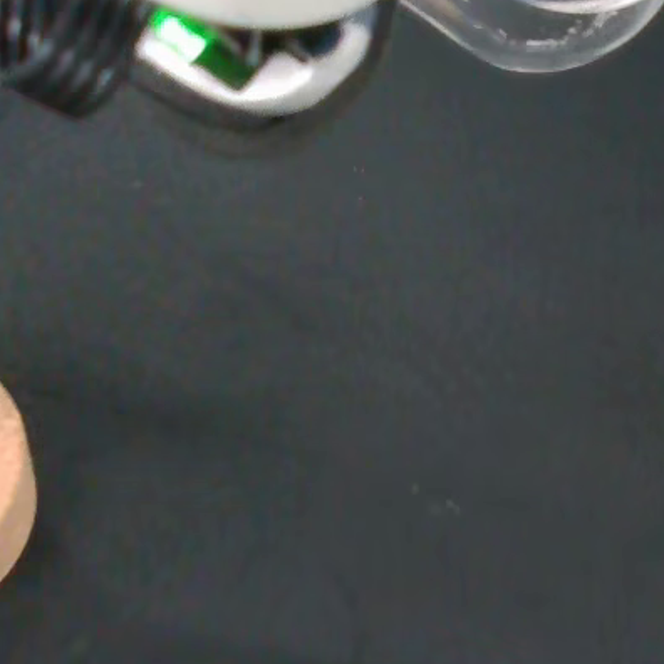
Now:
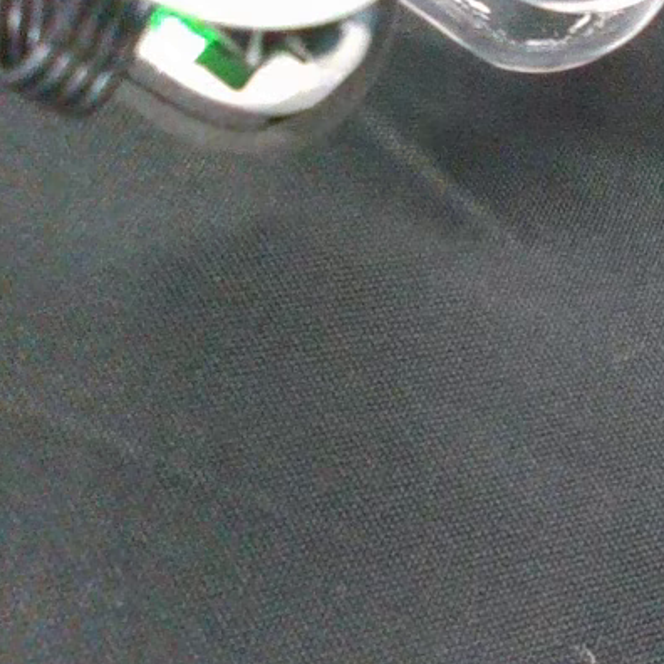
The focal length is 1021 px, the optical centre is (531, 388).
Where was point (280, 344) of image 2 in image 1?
[280, 393]
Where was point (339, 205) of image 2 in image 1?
[291, 339]
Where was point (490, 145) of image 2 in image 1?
[347, 308]
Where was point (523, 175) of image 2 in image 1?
[363, 318]
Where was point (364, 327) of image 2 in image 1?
[311, 383]
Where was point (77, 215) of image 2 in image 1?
[190, 356]
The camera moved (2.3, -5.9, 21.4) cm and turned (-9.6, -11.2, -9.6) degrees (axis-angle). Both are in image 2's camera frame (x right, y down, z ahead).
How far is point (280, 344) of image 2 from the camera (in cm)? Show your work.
In image 1: (280, 393)
Lens distortion: small
Corrected for the turn = (280, 393) rotated by (9.6, 11.2, 9.6) degrees = (499, 198)
Shift in x = 499 - 280 = 219 px
Pixels from centre = 499 - 531 = -32 px
Depth = (focal length * move right - pixels from centre * move ahead) / shift = (1021 * 2.3 - (-32) * 21.4) / 219 = (2348.3 - (-684.8)) / 219 = 3033.1 / 219 = 13.8 cm
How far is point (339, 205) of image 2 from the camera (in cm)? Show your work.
In image 1: (291, 339)
Lens distortion: small
Corrected for the turn = (291, 339) rotated by (9.6, 11.2, 9.6) degrees = (517, 145)
Shift in x = 517 - 339 = 178 px
Pixels from centre = 517 - 531 = -14 px
Depth = (focal length * move right - pixels from centre * move ahead) / shift = (1021 * 2.3 - (-14) * 21.4) / 178 = (2348.3 - (-299.6)) / 178 = 2647.9 / 178 = 14.9 cm
